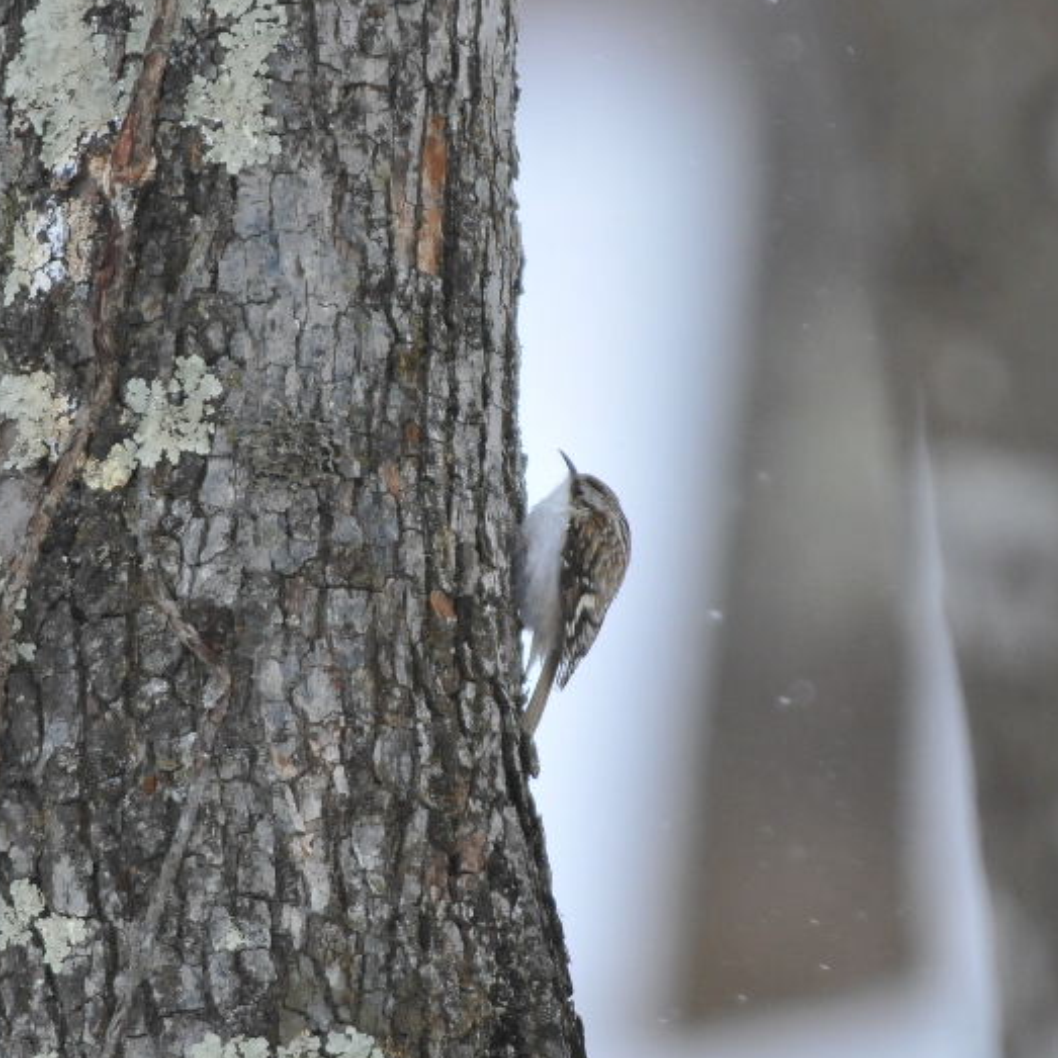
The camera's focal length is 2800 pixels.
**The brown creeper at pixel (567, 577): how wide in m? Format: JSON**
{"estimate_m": 0.045}

